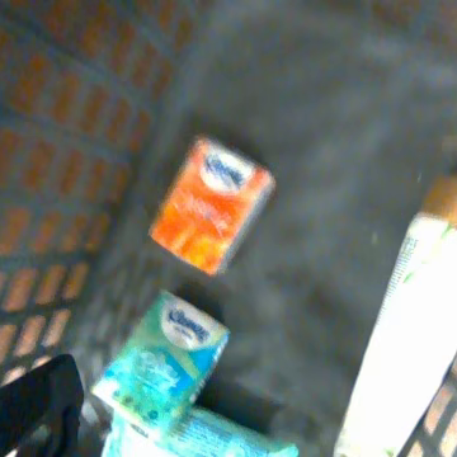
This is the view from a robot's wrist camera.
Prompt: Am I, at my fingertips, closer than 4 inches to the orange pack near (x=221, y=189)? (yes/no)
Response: no

